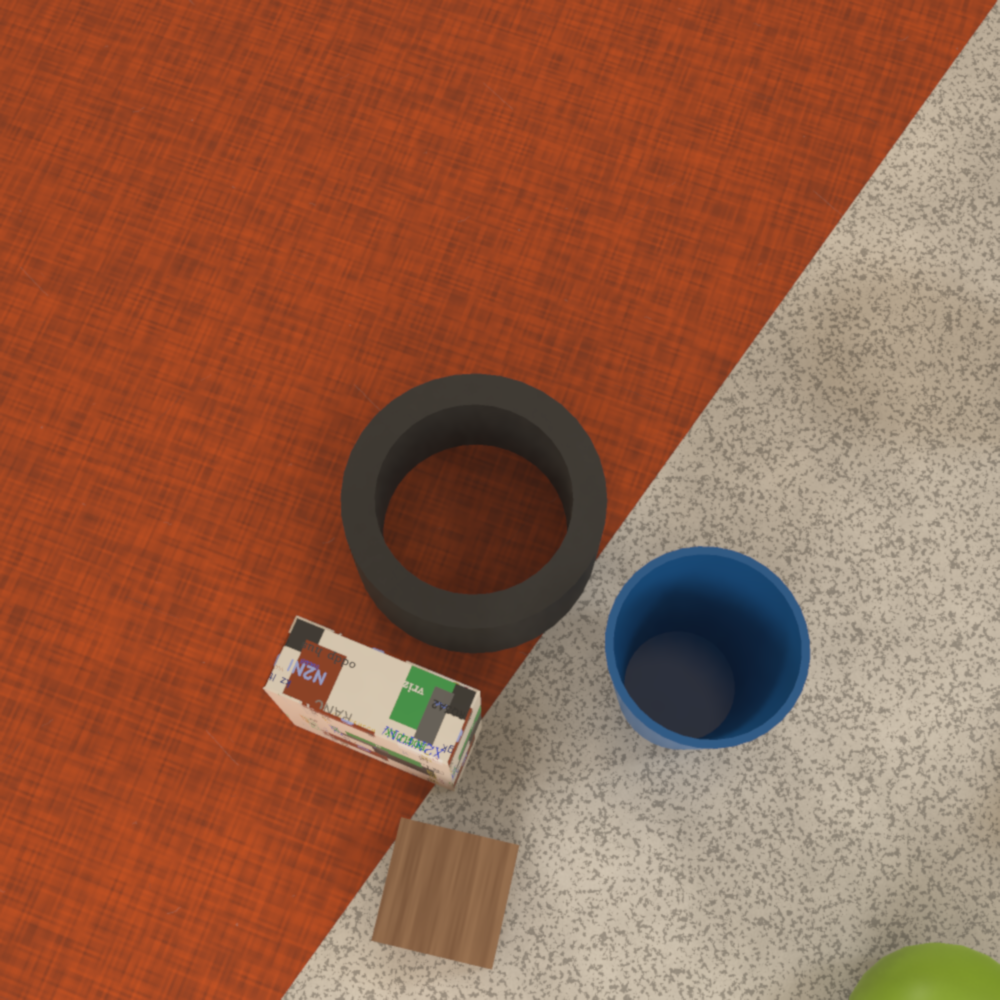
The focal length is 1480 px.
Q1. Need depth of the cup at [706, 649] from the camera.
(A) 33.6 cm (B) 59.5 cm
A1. B

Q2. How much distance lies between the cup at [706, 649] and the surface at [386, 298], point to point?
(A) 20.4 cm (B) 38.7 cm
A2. A

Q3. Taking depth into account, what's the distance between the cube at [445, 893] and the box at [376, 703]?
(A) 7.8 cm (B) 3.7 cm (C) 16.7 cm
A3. A

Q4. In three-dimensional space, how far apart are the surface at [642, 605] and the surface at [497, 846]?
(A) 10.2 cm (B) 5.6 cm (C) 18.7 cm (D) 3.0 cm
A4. A

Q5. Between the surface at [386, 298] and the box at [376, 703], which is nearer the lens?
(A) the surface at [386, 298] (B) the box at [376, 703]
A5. B

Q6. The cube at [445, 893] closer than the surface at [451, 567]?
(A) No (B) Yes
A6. B

